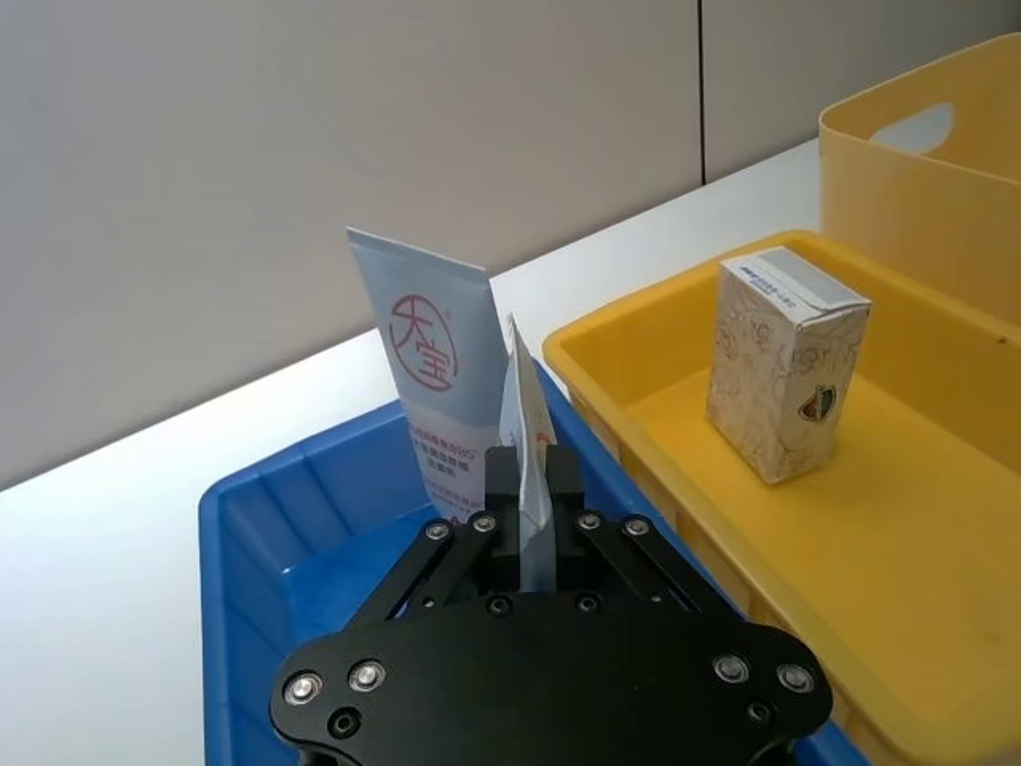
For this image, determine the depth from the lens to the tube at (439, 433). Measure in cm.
24
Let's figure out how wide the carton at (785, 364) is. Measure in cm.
6
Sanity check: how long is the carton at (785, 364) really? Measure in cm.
11
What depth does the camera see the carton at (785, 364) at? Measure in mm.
264
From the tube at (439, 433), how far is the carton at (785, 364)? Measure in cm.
15
